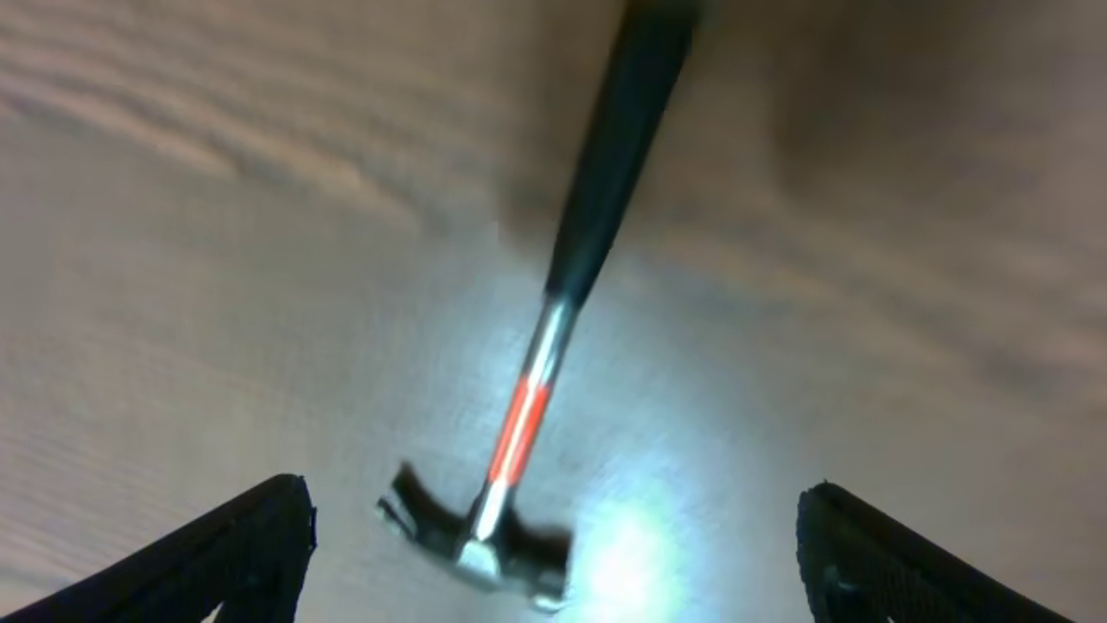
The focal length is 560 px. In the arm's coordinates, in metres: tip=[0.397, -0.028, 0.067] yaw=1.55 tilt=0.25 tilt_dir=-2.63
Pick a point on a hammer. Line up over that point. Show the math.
Hammer: pixel (502, 556)
Where the gripper would land: (586, 364)
Gap right in the image ≈ -0.025 m
Gap up in the image ≈ -0.064 m
Image right, in the arm's axes = (cos(yaw), sin(yaw)) = (cos(1.55), sin(1.55)) = (0.021, 1.000)
Image up, in the arm's axes = (-sin(yaw), cos(yaw)) = (-1.000, 0.021)
Move = gap right × image right + gap up × image up = -0.025 × (0.021, 1.000) + (-0.064) × (-1.000, 0.021) = (0.063, -0.026) m
New position = tip + move = (0.397, -0.028) + (0.063, -0.026) = (0.460, -0.054) m
Distance to move = √(0.063² + (-0.026)²) = 0.068 m
Lined up already (within 0.02 m)? 0.068 ≥ 0.02, so no
